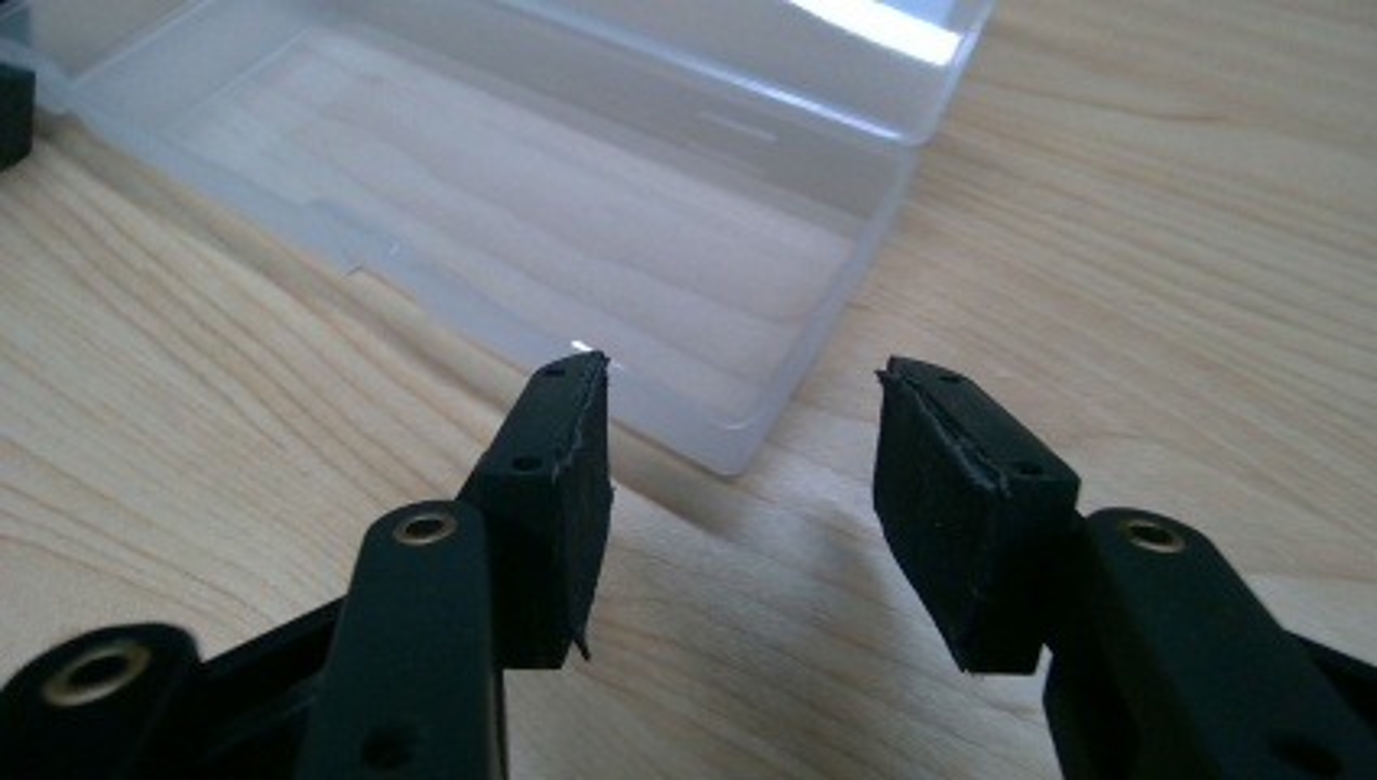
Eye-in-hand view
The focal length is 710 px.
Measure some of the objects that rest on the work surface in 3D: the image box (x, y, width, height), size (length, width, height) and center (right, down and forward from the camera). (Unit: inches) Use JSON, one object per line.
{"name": "black plastic part", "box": [874, 358, 207, 315], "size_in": [1.8, 0.5, 1.6], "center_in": [1.5, 0.6, 3.9]}

